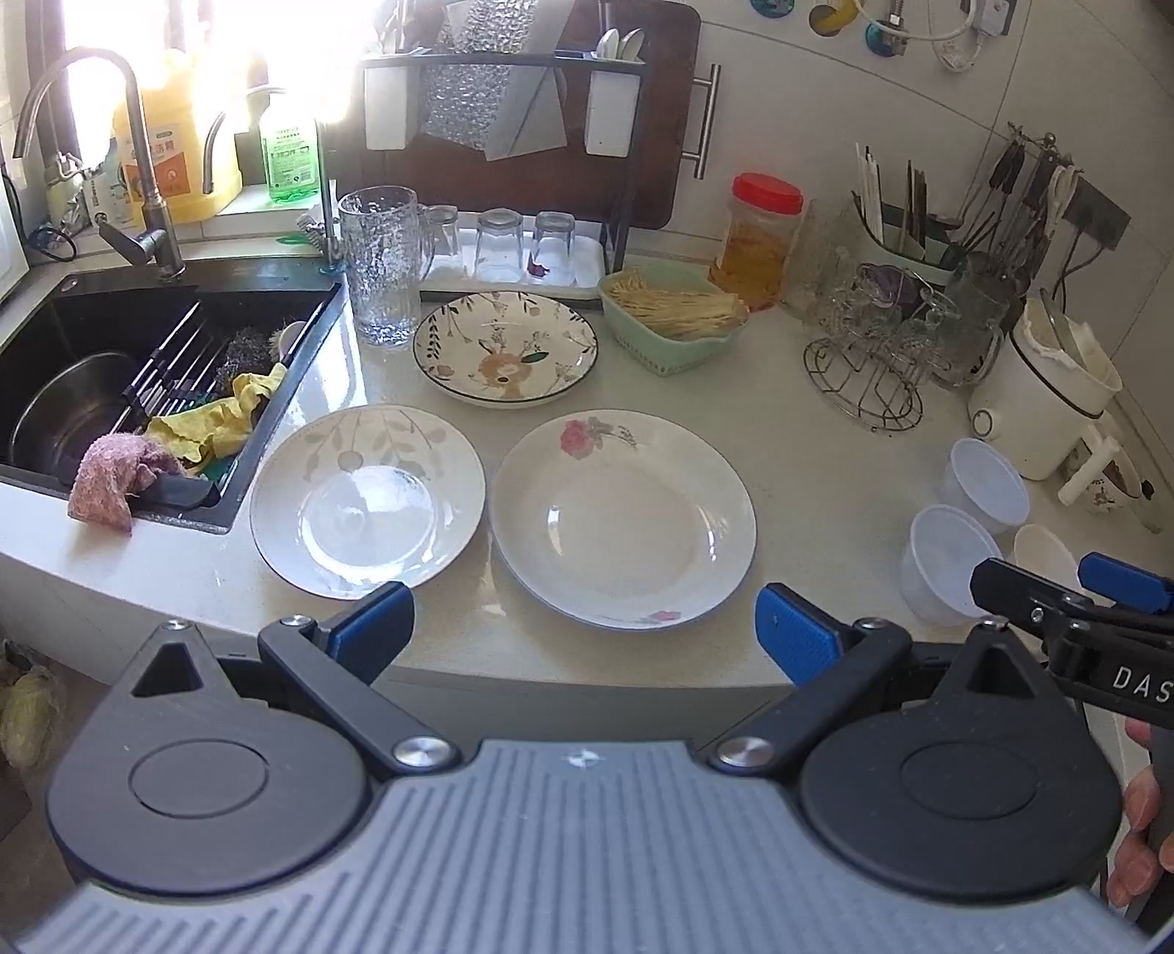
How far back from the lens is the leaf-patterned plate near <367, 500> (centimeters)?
Somewhere near 42.0 cm.
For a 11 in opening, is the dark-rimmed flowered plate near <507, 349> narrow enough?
Yes.
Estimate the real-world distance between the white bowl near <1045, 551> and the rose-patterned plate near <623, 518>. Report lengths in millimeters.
Roughly 468 mm in a straight line.
